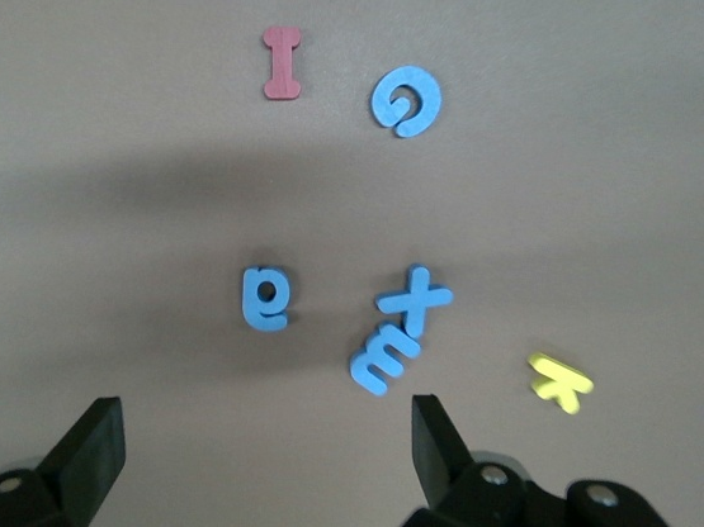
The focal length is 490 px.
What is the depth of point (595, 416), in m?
0.27
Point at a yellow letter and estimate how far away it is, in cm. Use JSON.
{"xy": [561, 381], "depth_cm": 25.7}
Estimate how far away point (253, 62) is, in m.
0.23
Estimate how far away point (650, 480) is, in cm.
27.7
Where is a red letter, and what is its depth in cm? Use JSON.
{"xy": [282, 61], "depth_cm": 22.8}
